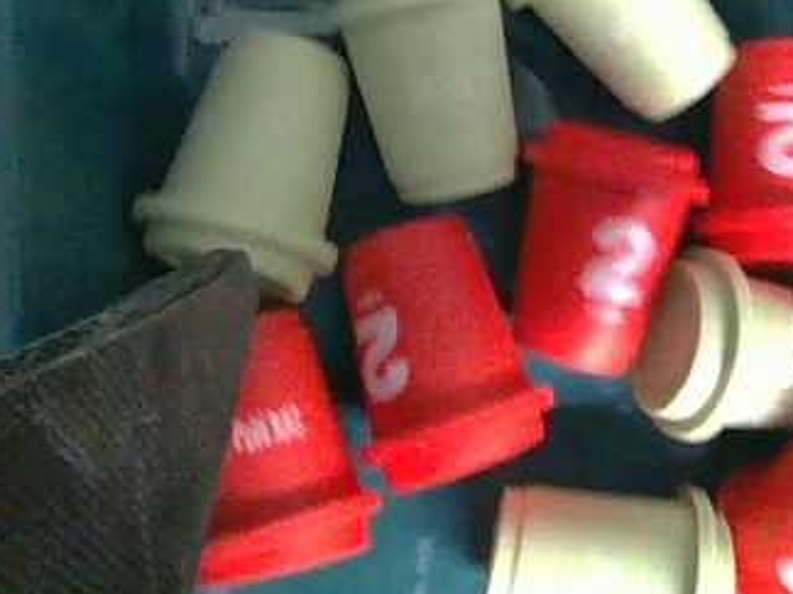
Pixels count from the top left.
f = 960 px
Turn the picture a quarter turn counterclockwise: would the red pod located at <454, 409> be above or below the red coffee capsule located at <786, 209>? Below.
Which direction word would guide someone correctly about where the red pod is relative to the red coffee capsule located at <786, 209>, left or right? Left.
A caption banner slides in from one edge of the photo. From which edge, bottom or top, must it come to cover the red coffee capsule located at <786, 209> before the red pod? Top.
